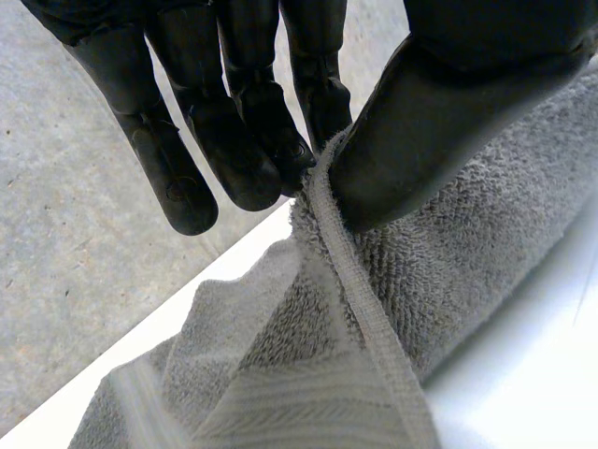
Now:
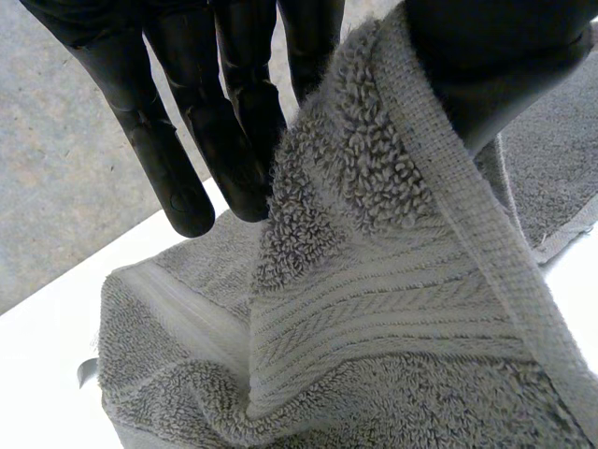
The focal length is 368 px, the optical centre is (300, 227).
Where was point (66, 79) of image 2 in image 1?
[11, 201]
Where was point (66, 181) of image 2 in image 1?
[8, 316]
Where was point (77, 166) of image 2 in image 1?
[22, 296]
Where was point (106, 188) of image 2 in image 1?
[60, 318]
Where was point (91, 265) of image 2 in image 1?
[36, 422]
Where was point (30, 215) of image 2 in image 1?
out of view
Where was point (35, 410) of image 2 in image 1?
out of view
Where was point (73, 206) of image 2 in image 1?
[16, 346]
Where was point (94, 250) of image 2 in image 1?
[43, 398]
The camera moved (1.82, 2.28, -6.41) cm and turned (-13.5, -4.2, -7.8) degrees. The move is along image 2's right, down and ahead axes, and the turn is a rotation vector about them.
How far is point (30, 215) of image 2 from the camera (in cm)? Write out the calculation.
In image 1: out of view, so can't triangulate
Depth ≈ 55.0 cm
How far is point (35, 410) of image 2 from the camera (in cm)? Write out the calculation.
In image 1: out of view, so can't triangulate
Depth ≈ 34.1 cm
